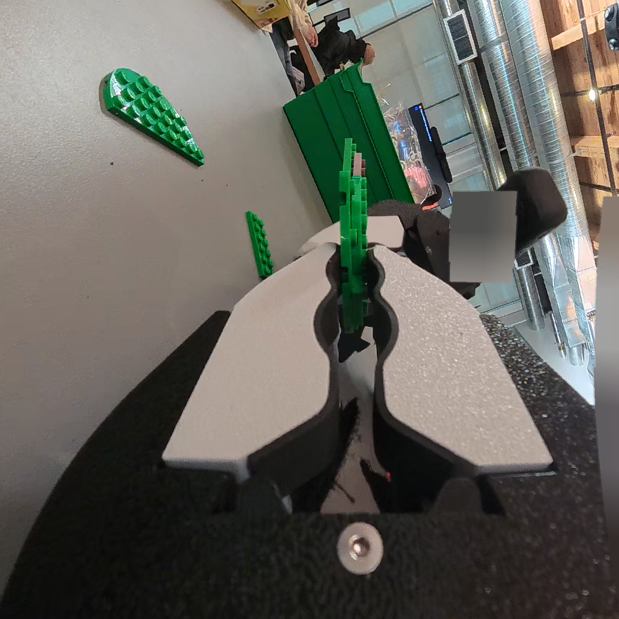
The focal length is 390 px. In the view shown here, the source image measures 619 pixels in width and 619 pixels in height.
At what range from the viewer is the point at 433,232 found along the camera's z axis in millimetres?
286

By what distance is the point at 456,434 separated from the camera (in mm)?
67

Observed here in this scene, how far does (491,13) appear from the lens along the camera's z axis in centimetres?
426.8

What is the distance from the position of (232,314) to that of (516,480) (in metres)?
0.068

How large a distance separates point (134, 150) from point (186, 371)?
0.119m

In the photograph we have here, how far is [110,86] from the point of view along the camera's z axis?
0.515 feet

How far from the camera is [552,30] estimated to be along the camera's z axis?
13.506 ft

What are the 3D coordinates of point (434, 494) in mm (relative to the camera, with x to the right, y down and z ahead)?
(23, 33, 71)

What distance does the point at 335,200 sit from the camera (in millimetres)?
586

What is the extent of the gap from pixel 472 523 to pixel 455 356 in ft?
0.117

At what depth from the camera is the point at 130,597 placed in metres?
0.051

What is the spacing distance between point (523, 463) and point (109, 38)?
0.726 feet

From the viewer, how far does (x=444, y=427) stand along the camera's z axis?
0.068 m

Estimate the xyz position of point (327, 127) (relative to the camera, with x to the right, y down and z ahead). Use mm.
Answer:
(31, -266, 545)

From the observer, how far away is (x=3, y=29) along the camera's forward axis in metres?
0.121

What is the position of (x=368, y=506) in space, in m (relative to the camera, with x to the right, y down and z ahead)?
(0.042, 0.128, 0.266)
